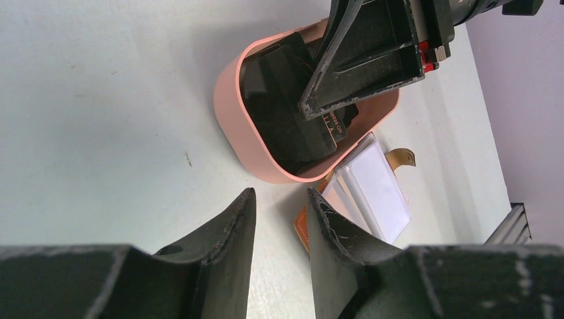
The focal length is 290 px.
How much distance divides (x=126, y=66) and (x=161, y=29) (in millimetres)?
38

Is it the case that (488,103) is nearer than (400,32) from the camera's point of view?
No

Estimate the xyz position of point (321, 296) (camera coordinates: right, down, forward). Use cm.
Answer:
(1.2, 4.1, 8.6)

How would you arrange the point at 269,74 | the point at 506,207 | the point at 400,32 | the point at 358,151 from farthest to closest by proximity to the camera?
1. the point at 506,207
2. the point at 358,151
3. the point at 269,74
4. the point at 400,32

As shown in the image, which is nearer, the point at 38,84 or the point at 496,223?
the point at 38,84

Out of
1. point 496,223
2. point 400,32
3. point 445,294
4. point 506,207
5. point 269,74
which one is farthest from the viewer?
point 506,207

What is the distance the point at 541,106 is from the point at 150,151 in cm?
71.6

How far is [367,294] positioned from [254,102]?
0.568 feet

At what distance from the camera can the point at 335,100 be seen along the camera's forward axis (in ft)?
0.622

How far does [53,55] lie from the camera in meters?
0.151

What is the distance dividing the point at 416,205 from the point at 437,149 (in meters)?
0.111

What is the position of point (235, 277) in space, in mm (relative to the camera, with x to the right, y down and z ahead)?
(-14, 34, 82)

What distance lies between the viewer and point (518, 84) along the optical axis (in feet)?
1.899

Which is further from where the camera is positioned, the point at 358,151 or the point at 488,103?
the point at 488,103

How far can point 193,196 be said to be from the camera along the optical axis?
0.613 ft

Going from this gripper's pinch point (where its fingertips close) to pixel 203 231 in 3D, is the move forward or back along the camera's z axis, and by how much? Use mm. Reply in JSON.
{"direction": "back", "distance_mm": 60}

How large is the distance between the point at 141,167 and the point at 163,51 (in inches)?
3.11

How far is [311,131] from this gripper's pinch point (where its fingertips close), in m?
0.070

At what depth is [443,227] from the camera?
1.279 feet

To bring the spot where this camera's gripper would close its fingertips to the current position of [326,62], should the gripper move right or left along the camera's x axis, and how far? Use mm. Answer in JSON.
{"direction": "right", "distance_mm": 29}

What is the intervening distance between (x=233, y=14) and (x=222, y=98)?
0.300ft

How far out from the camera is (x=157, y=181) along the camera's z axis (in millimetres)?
175

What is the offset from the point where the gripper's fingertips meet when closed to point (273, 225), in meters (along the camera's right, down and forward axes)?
(-0.006, 0.033, 0.072)

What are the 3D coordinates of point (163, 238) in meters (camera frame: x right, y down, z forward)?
(-0.073, 0.047, 0.172)

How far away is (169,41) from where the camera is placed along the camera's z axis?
0.630ft

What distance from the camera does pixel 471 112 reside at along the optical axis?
520 millimetres

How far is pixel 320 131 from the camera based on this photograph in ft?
0.665
